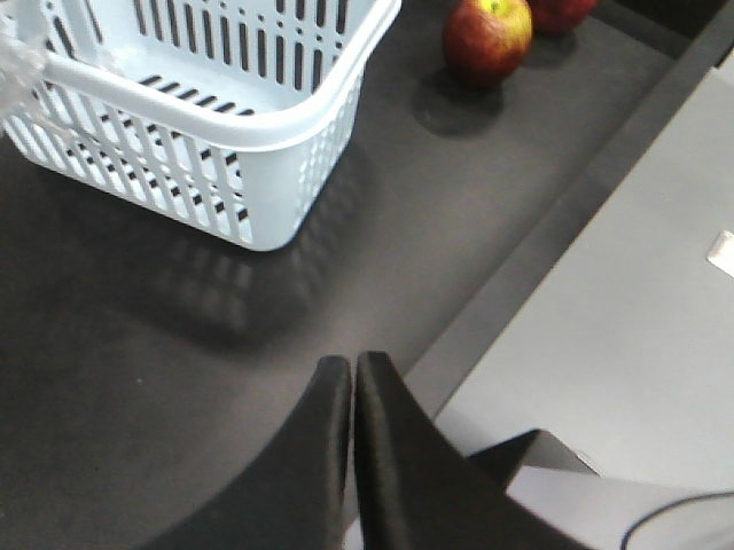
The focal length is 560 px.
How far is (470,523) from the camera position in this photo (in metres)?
0.062

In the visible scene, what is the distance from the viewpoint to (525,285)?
339 mm

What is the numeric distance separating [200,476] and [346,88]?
234mm

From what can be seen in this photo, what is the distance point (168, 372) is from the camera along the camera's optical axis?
36.1 centimetres

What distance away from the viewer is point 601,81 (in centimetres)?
55.6

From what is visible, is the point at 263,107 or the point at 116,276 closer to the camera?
the point at 116,276

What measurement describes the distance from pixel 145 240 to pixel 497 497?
15.14 inches

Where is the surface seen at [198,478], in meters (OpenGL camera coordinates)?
(-0.088, -0.130, -0.329)

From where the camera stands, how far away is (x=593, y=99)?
541mm

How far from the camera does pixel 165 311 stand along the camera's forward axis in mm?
384

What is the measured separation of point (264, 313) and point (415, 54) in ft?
1.030

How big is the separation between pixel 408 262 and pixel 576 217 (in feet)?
0.394

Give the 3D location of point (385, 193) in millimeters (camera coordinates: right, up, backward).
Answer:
(27, 48, -458)

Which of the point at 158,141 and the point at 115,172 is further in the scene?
the point at 115,172

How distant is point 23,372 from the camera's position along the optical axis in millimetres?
354

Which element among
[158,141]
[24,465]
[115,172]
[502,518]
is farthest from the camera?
[115,172]

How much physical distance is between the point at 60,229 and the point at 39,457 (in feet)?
0.529

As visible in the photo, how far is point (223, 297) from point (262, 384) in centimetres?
6.9

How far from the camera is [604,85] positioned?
55.3 cm

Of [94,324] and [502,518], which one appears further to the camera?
[94,324]

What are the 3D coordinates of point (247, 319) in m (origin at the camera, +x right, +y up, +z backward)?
(-0.071, -0.046, -0.386)

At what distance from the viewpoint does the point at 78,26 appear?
1.505 ft

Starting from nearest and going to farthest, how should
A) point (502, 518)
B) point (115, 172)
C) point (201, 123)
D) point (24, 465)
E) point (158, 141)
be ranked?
point (502, 518), point (201, 123), point (24, 465), point (158, 141), point (115, 172)
